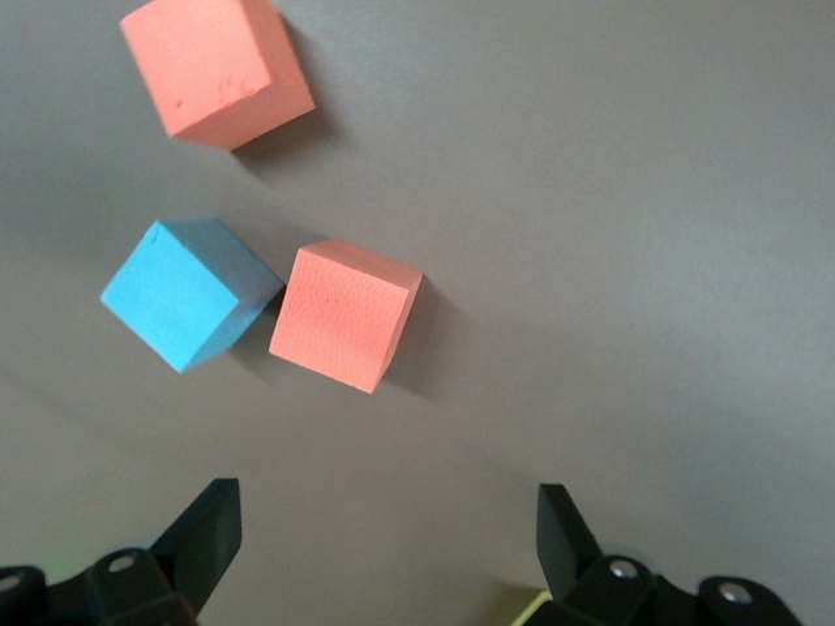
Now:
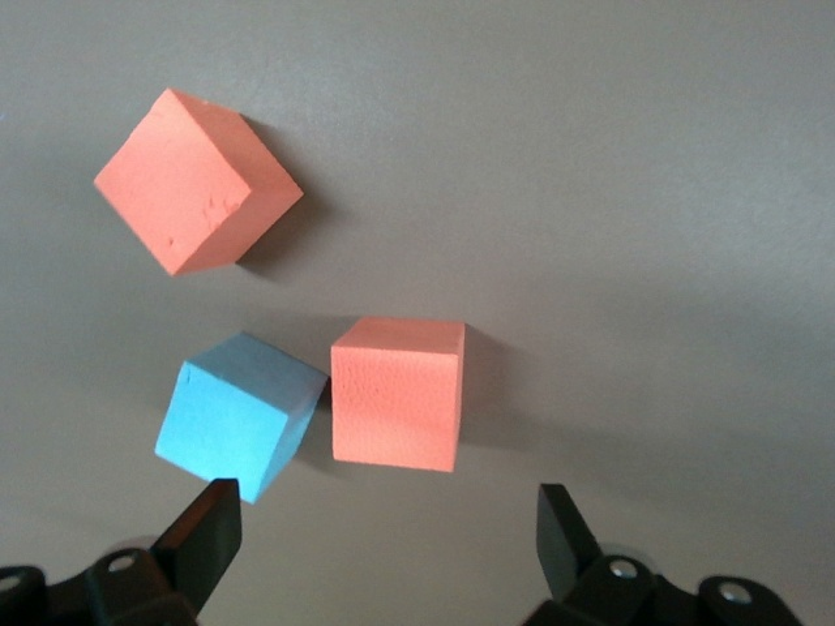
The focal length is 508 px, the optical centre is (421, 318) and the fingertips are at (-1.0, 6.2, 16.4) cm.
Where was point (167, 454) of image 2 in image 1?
[112, 304]
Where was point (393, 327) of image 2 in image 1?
[358, 255]
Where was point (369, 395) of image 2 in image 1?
[319, 303]
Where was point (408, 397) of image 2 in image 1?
[354, 315]
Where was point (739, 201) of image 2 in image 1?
[687, 242]
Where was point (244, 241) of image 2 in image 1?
[247, 131]
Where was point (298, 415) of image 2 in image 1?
[247, 306]
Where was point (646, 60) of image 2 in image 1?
[651, 92]
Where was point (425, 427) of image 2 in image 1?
[360, 346]
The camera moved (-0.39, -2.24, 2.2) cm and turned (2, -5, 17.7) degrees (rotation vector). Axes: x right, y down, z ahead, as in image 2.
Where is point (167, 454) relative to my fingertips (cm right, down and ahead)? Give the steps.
Same point in image 1: (112, 304)
Lens distortion: small
Corrected for the turn = (112, 304) rotated by (-2, 5, -17.7) degrees = (181, 406)
Shift in y = 406 - 454 = -48 px
Pixels from centre = 406 - 318 = 88 px
Depth = (focal length * move down - pixels from centre * move ahead) / shift = (508 * (-2.24) - 88 * 2.2) / (-48) = (-1137.92 - 193.6) / (-48) = -1331.52 / (-48) = 27.7 cm
Right of the camera ≈ -14.0 cm
Down from the camera ≈ 7.5 cm
From the fingertips = (right, down, depth) - fingertips = (-14.0, 7.5, 27.7) - (-1.0, 6.2, 16.4) = (-13.0, 1.3, 11.3) cm
Between the fingers? no
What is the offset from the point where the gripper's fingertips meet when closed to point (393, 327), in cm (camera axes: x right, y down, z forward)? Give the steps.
Same point in image 1: (358, 255)
Lens distortion: small
Corrected for the turn = (358, 255) rotated by (-2, 5, -17.7) degrees = (389, 288)
Shift in y = 288 - 327 = -39 px
Pixels from centre = 288 - 318 = -30 px
Depth = (focal length * move down - pixels from centre * move ahead) / shift = (508 * (-2.24) - (-30) * 2.2) / (-39) = (-1137.92 - (-66)) / (-39) = -1071.92 / (-39) = 27.5 cm
Right of the camera = (x - centre x) * depth / focal length = (393 - 421) * 27.5 / 508 = -1.5 cm
Down from the camera = (y - centre y) * depth / focal length = (327 - 318) * 27.5 / 508 = 0.5 cm
From the fingertips = (right, down, depth) - fingertips = (-1.5, 0.5, 27.5) - (-1.0, 6.2, 16.4) = (-0.5, -5.7, 11.1) cm
Between the fingers? no
